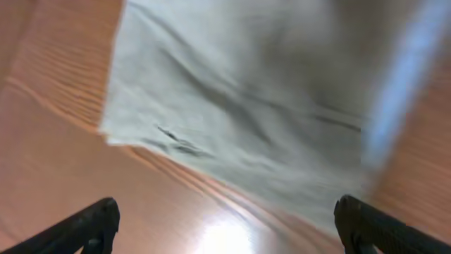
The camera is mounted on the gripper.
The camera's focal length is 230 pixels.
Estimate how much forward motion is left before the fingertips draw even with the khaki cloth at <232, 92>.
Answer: 16.5 cm
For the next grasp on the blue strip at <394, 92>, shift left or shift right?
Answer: right
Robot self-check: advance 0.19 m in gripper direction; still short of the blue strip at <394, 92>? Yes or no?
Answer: no
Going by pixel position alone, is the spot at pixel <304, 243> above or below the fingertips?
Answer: below
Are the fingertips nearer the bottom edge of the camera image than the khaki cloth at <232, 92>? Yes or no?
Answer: yes
